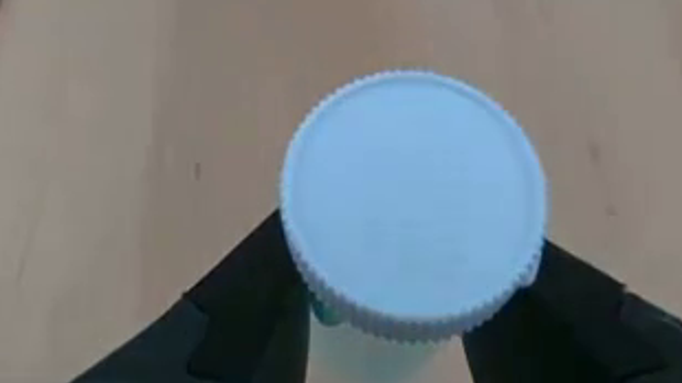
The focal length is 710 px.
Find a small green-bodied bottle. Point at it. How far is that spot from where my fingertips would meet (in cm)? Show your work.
Where the fingertips would meet: at (396, 228), depth ≈ 10.9 cm
Small green-bodied bottle: at (414, 208), depth ≈ 6.9 cm
Ahead = object depth - fingertip depth = 6.9 - 10.9 = -4.0 cm
Right of the fingertips ≈ -0.2 cm
Down from the fingertips ≈ -0.9 cm
Distance = √(ahead² + right² + down²) = √((-4.0)² + (-0.2)² + (-0.9)²) = 4.1 cm
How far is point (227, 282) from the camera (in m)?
0.076
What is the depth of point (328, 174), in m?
0.072
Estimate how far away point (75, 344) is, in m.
0.159
